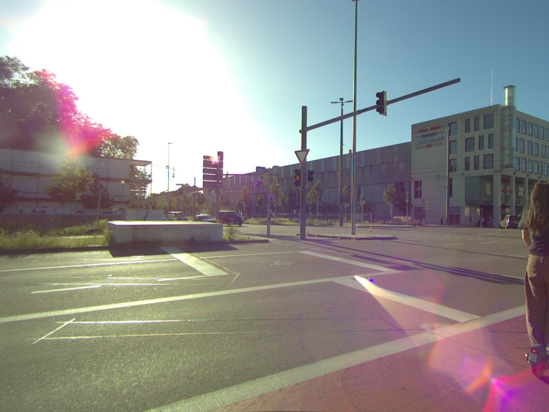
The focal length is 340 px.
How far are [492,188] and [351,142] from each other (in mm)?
52365

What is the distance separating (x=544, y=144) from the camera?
225ft

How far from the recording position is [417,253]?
11.1m

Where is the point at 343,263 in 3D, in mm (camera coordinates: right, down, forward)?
(1802, 1437, 8766)

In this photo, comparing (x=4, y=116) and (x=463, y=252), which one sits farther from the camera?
(x=4, y=116)

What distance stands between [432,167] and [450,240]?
58166mm

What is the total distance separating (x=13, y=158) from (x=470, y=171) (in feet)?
232

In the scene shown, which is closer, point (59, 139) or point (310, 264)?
point (310, 264)

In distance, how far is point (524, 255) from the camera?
127 inches

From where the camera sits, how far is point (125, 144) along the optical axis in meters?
65.0

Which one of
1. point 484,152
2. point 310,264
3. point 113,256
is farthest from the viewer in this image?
point 484,152

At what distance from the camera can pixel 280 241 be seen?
13660 millimetres

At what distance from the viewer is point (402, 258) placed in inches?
387

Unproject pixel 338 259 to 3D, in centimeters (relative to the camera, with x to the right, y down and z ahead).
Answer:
(180, 145, 946)

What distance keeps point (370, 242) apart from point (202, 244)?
690 centimetres

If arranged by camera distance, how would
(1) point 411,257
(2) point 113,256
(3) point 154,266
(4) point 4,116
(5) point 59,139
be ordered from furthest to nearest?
(5) point 59,139
(4) point 4,116
(1) point 411,257
(2) point 113,256
(3) point 154,266

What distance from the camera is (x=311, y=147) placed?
1629 cm

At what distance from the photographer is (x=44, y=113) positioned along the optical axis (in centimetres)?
4750

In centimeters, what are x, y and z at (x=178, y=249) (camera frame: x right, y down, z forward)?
(-309, 134, 1104)

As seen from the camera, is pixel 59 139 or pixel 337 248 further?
pixel 59 139

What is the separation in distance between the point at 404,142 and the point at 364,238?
2567 inches

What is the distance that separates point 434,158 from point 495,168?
11906mm

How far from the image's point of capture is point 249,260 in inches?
356
